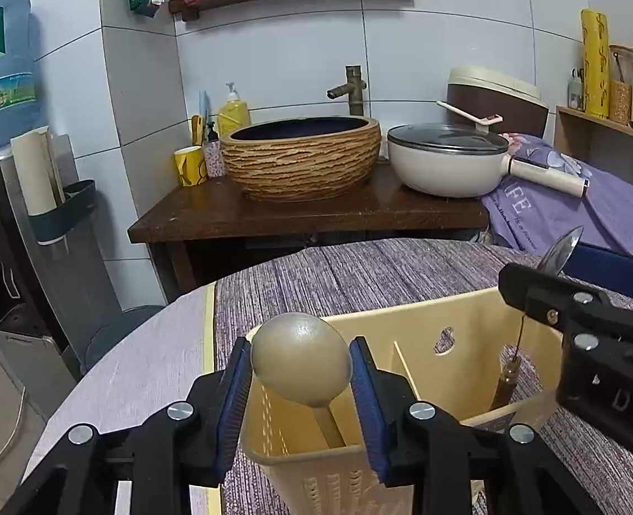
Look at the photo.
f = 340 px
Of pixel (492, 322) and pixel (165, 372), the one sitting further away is pixel (165, 372).
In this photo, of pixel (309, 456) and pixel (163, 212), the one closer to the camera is pixel (309, 456).
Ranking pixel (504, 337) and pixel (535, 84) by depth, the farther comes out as pixel (535, 84).
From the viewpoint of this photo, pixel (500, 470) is 6.2 centimetres away.
